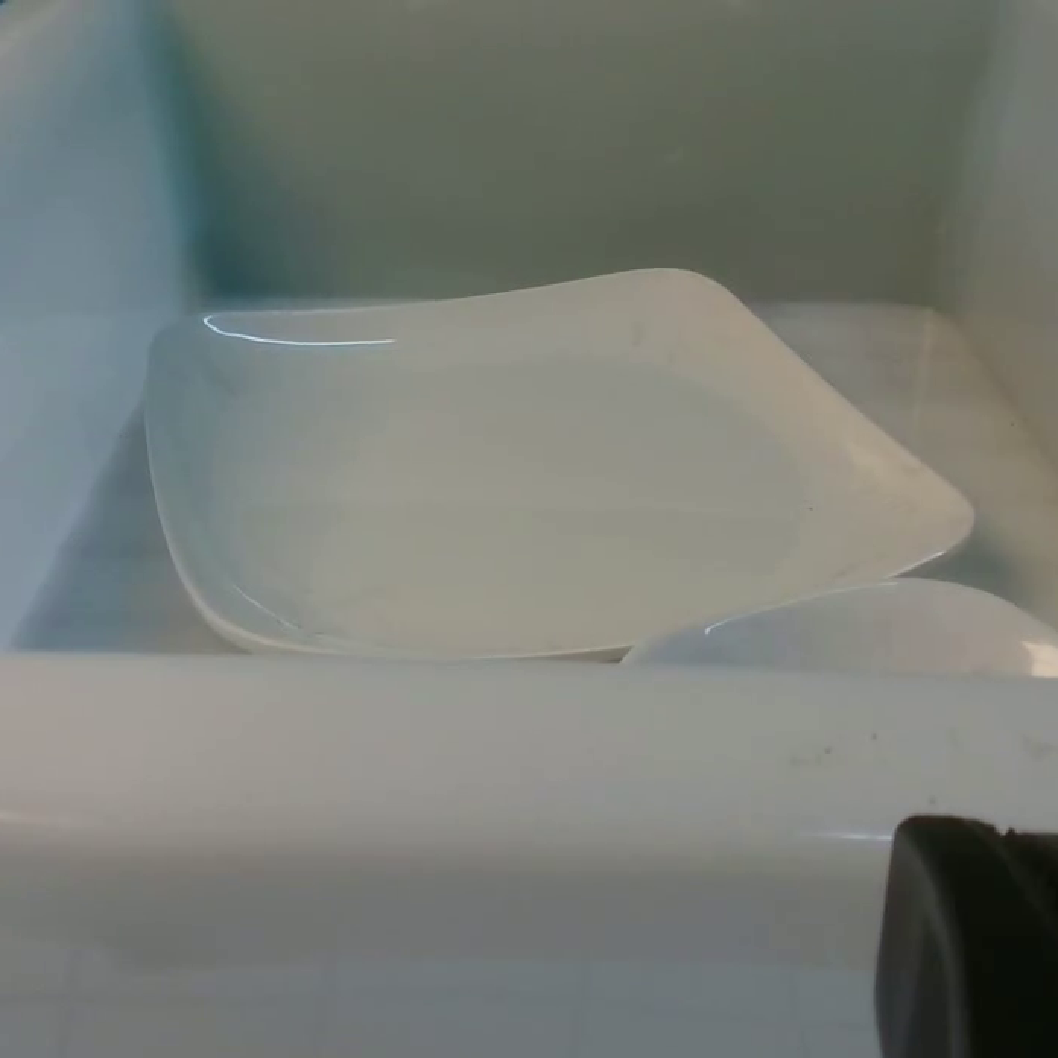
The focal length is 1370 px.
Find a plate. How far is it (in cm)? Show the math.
Position in the image: (534, 473)
Endpoints: (160, 511), (889, 437)
Span in the image = √((889 - 160)² + (511 - 437)²) = 733 px
Real span ≈ 24.7 cm
Depth = focal length · real span / span in the image = 1370 · 24.7 / 733 = 46.2 cm
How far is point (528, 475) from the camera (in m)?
0.460
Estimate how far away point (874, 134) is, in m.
0.559
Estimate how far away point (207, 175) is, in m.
0.554
